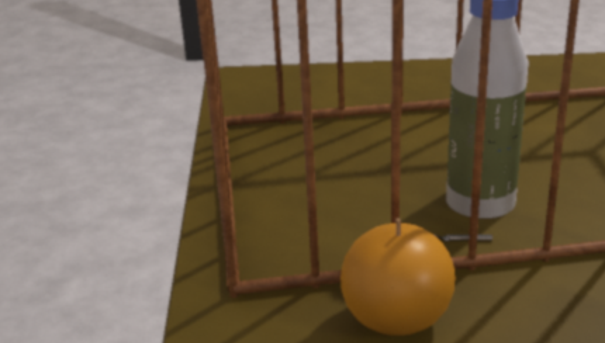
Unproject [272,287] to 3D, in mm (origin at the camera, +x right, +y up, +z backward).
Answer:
(-18, -69, -535)

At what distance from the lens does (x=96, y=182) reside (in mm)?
2164

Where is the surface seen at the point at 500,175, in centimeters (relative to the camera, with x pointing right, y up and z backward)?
(13.2, -0.2, -58.3)

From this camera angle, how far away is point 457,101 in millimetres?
570

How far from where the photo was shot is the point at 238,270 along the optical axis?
55.2 cm

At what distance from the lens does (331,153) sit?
2.261 feet

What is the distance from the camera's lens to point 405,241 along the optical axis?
0.476 m

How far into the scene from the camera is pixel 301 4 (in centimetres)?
45.3

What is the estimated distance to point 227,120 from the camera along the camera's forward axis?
731mm

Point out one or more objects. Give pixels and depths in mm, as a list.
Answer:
- bottle (497, 108): 558 mm

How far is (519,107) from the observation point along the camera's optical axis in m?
0.567
